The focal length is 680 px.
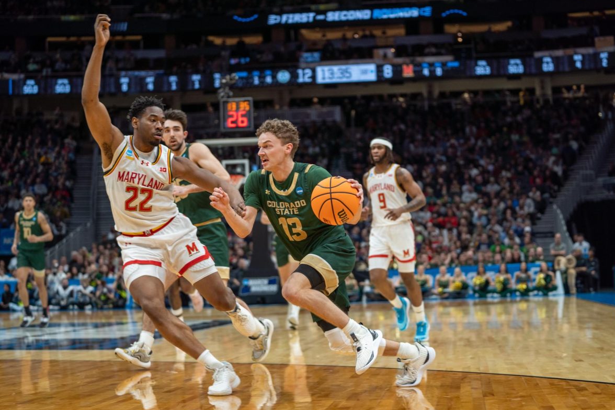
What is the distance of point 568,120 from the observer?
28.9 metres

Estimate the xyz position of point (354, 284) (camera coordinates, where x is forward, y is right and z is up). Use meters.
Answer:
(17.67, 1.22, -2.07)

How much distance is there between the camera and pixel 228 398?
4.96 metres

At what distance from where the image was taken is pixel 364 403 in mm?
4672

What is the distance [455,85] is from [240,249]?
18312 mm

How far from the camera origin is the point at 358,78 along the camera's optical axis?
97.9 ft

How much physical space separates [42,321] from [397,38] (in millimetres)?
26480

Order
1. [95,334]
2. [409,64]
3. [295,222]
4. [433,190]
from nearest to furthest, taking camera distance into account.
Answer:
[295,222] < [95,334] < [433,190] < [409,64]

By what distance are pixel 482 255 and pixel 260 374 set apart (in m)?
13.2

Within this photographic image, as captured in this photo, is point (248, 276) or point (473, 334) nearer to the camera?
point (473, 334)

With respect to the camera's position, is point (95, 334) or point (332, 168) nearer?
point (95, 334)

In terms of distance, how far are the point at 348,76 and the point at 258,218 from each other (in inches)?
534

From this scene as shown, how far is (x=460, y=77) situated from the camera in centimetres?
3041

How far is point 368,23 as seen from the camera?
3393 centimetres

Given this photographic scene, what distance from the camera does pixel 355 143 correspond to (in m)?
29.1

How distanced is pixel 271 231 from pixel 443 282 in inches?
184

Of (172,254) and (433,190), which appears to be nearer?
(172,254)

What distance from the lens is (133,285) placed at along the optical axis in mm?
5263

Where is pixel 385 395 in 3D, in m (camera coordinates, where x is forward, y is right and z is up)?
(4.99, 0.57, -1.40)

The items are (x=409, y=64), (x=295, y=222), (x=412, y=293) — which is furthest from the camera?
(x=409, y=64)

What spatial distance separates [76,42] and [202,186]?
34534 mm

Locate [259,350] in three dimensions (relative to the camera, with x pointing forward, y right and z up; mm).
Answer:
(6553, -464, -1407)

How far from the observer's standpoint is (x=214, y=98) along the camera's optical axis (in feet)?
115
